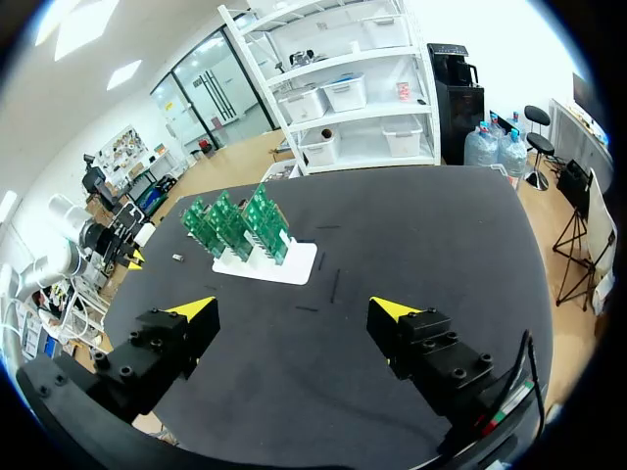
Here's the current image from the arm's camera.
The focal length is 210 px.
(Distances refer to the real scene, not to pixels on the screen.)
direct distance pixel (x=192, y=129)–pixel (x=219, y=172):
1.98 meters.
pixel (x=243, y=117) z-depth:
3.42 meters.
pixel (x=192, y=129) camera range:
3.81 meters.
